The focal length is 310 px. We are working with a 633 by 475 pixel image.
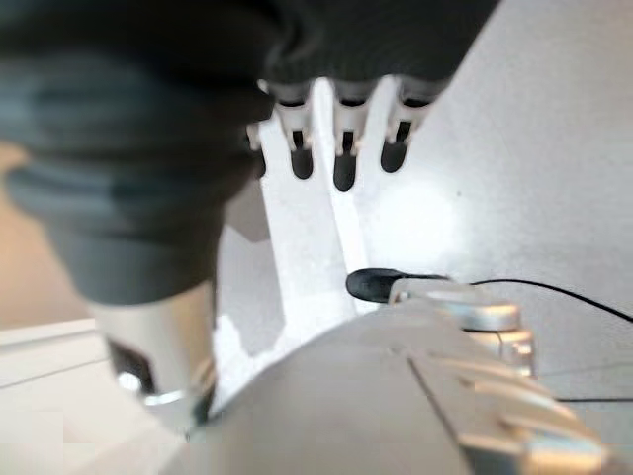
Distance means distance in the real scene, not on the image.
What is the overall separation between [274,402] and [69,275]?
0.210ft

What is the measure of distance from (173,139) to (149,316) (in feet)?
0.12

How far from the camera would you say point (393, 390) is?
0.312 ft

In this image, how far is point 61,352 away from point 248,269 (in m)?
0.36

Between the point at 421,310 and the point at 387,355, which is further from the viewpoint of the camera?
the point at 421,310

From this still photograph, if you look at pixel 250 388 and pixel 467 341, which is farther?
pixel 467 341

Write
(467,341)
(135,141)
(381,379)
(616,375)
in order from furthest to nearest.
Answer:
(616,375)
(467,341)
(381,379)
(135,141)

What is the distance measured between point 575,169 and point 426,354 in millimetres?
630

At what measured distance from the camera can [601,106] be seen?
0.54 meters

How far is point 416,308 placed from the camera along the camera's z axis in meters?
0.25

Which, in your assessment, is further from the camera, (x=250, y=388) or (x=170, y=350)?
(x=250, y=388)

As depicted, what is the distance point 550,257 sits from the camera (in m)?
0.55

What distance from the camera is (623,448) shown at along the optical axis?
486 mm

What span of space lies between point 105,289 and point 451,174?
0.66 m

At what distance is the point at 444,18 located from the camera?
6.9 cm

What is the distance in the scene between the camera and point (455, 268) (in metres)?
0.59

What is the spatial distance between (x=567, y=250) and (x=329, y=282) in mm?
417

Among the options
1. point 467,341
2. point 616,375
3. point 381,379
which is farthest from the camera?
point 616,375

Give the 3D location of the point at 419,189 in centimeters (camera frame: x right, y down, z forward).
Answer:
(23.3, -12.6, 62.4)

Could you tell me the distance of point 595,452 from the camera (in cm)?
7.3

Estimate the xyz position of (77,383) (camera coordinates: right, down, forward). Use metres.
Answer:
(-0.357, 0.208, 0.497)

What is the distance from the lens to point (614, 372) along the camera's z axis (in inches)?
19.71

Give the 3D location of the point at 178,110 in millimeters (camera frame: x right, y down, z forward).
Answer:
(-20, -22, 49)
